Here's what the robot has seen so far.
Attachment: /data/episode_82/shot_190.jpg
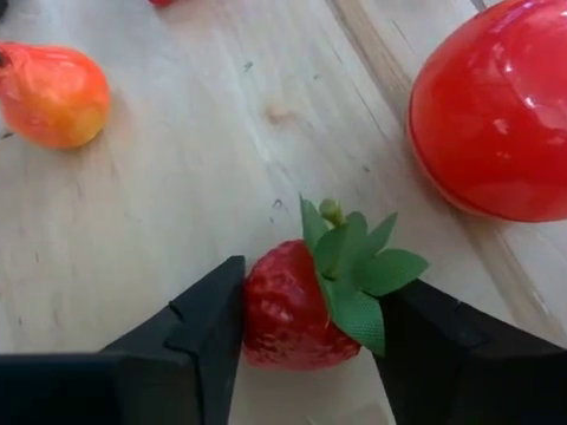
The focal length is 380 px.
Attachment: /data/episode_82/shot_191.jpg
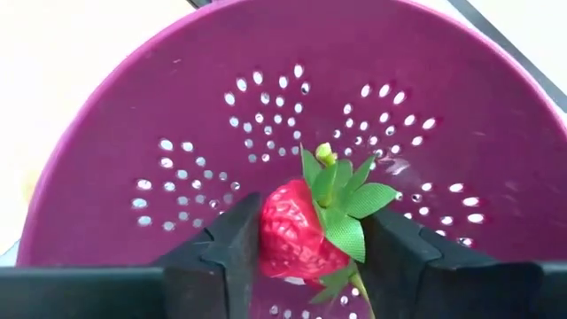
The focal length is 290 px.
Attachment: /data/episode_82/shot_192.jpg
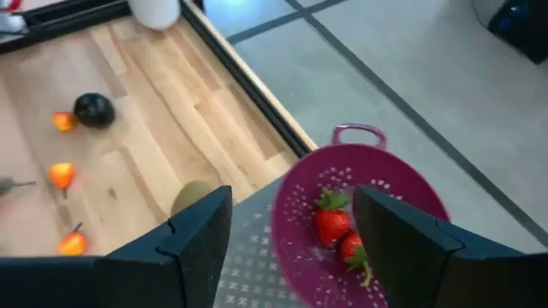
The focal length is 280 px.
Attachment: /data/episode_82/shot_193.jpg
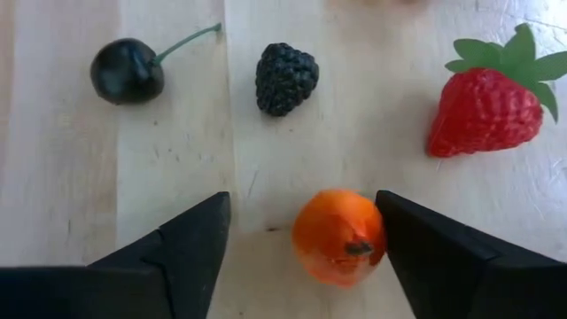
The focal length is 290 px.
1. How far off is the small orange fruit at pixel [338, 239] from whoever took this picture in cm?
8.1 centimeters
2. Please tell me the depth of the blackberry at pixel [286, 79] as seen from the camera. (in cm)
10.2 centimeters
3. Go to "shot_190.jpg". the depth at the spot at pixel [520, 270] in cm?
11.0 centimeters
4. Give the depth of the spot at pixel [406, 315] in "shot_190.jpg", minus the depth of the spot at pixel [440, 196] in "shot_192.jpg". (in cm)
-134.6 centimeters
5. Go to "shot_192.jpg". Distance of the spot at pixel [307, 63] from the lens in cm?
175.3 centimeters
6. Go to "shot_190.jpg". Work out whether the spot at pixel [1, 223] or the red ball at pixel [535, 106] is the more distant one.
the spot at pixel [1, 223]
